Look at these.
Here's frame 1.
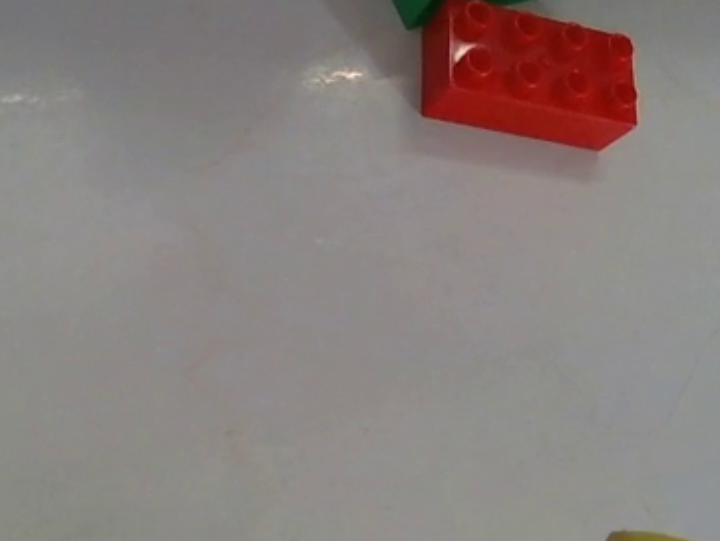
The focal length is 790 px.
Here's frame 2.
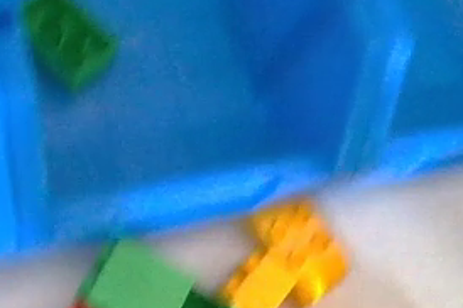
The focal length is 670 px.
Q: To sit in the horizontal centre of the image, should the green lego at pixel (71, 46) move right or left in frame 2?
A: right
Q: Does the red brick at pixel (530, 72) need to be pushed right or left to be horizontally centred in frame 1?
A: left
